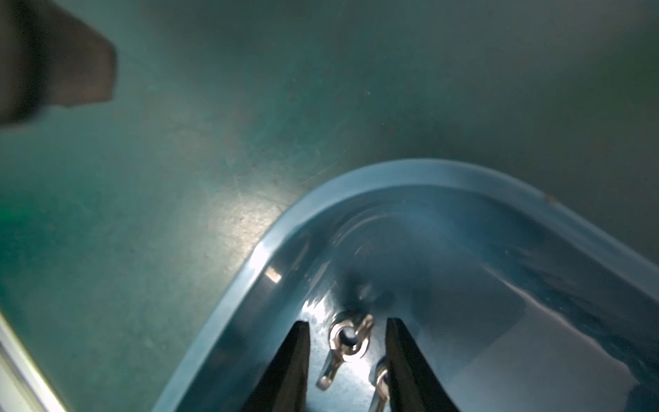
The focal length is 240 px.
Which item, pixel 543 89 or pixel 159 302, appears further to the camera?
pixel 159 302

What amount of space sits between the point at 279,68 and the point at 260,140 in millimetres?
38

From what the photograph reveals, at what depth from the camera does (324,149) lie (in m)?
0.128

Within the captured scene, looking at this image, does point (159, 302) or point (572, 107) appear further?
point (159, 302)

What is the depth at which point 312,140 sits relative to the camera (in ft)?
0.422

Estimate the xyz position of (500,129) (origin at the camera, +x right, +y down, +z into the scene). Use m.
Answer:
(0.086, -0.036, 0.118)

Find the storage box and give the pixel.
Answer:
(431,173)

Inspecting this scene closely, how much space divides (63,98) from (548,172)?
28.0 centimetres

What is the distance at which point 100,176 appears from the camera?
0.474 feet

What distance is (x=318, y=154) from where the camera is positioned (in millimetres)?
128

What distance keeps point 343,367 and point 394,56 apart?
156 mm

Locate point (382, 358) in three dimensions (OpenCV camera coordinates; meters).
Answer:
(0.028, 0.075, 0.125)

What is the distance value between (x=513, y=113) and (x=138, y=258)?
0.722ft

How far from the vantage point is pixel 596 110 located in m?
0.113

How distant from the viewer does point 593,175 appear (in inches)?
4.48

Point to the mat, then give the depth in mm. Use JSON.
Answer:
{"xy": [212, 161], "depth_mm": 135}

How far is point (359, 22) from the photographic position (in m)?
0.125

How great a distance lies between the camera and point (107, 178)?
14.4cm

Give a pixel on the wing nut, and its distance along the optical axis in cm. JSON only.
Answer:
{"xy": [346, 340], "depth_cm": 12.5}

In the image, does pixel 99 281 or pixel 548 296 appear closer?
pixel 548 296
